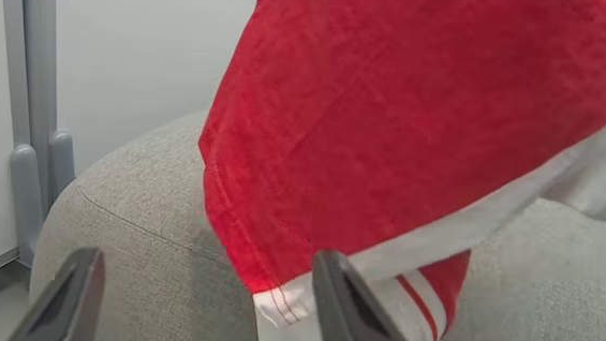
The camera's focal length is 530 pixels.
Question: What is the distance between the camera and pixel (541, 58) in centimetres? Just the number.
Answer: 21.1

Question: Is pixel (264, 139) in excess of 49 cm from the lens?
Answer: no

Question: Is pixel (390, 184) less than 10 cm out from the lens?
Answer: no

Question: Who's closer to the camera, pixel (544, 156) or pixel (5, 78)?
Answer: pixel (544, 156)

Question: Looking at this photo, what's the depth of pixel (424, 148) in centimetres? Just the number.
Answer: 23.5

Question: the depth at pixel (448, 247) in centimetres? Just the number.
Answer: 24.2

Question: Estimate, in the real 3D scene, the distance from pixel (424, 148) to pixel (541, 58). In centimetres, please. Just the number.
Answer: 5.1

